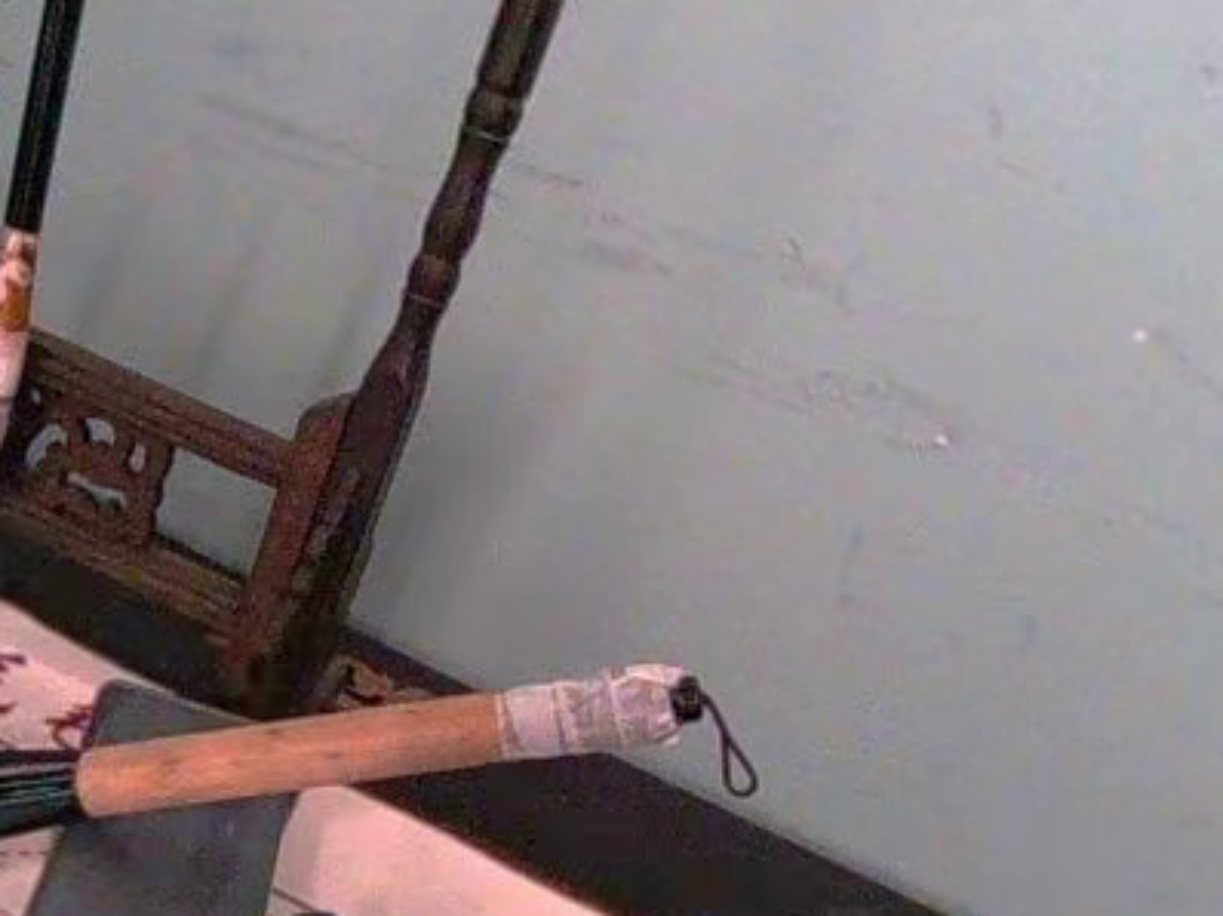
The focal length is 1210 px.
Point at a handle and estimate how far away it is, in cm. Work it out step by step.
Position in the image: (613, 711)
Edge pixels: (77, 792), (681, 699)
Size in pixels = √((681 - 77)² + (792 - 699)²) = 611 px
Actual size ≈ 11.3 cm
Depth = focal length × actual size / size in pixels = 1210 × 11.3 / 611 = 22.4 cm
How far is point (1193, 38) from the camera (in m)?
0.33
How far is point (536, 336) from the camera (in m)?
0.41
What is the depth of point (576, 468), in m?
0.42
